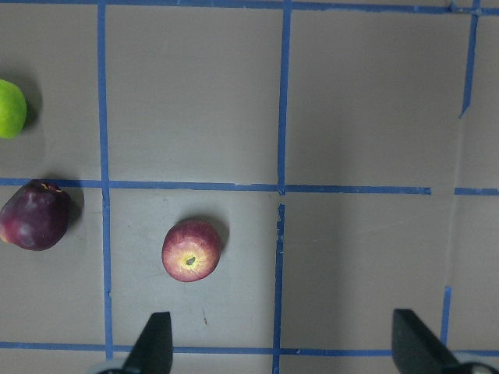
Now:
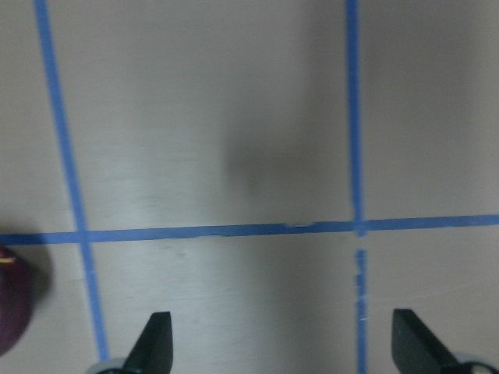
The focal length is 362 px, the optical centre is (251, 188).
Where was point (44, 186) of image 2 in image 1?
[84, 150]
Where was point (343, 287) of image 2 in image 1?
[270, 229]
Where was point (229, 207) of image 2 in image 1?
[199, 171]
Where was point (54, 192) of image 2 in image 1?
[90, 154]
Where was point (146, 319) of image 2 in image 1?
[141, 242]
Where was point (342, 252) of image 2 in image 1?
[270, 205]
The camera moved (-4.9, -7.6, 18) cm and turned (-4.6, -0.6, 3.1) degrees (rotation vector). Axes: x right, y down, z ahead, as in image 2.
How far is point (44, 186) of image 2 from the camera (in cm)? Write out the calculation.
Match in image 1: (84, 150)
Lens distortion: small
With the camera's turn undone = (84, 150) rotated by (4.6, 0.6, -3.1) degrees = (84, 130)
Disparity in y = 130 - 186 = -56 px
Pixels from centre = 130 - 188 = -58 px
Depth = (focal length * move down - pixels from centre * move ahead) / disparity = (362 * (-7.6) - (-58) * 18) / (-56) = (-2751.2 - (-1044)) / (-56) = -1707.2 / (-56) = 30.5 cm
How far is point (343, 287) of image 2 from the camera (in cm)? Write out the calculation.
Match in image 1: (270, 229)
Lens distortion: small
With the camera's turn undone = (270, 229) rotated by (4.6, 0.6, -3.1) degrees = (275, 199)
Disparity in y = 199 - 287 = -88 px
Pixels from centre = 199 - 188 = 11 px
Depth = (focal length * move down - pixels from centre * move ahead) / disparity = (362 * (-7.6) - 11 * 18) / (-88) = (-2751.2 - 198) / (-88) = -2949.2 / (-88) = 33.5 cm
